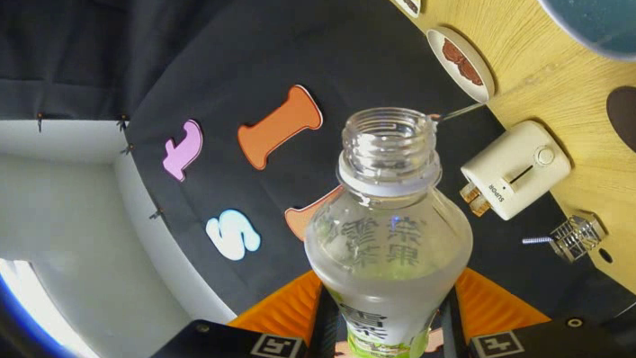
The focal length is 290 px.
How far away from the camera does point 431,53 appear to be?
65.4cm

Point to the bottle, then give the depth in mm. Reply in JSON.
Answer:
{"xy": [389, 228], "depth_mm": 92}

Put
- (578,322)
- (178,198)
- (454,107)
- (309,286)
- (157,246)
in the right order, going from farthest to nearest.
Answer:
1. (157,246)
2. (178,198)
3. (454,107)
4. (309,286)
5. (578,322)

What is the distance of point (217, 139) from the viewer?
1023 mm

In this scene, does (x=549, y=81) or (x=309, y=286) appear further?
(x=549, y=81)

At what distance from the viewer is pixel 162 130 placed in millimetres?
1202

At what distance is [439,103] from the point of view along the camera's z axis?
2.177 feet

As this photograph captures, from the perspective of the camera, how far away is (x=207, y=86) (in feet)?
3.384

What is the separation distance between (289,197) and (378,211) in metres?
0.813

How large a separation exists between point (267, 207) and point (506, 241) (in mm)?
707

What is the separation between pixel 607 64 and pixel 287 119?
0.810 meters

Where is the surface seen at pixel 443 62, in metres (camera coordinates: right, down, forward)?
(0.272, -0.296, 0.562)

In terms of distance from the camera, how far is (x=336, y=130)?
0.801m

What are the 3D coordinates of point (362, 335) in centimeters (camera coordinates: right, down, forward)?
(1.7, 9.1, 12.9)

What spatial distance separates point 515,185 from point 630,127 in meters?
0.205

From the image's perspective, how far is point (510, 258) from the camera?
0.630 meters

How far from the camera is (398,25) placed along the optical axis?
684 millimetres

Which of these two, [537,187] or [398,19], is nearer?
[537,187]
